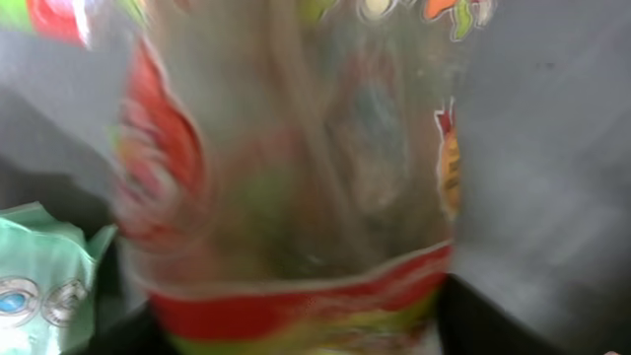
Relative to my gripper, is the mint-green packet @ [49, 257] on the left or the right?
Left
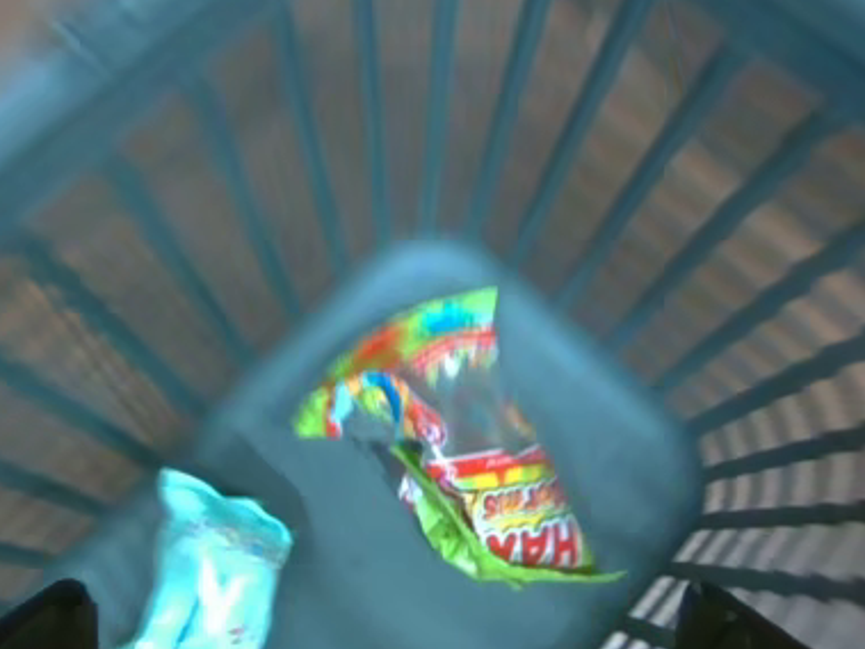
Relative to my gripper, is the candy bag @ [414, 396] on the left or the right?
Right
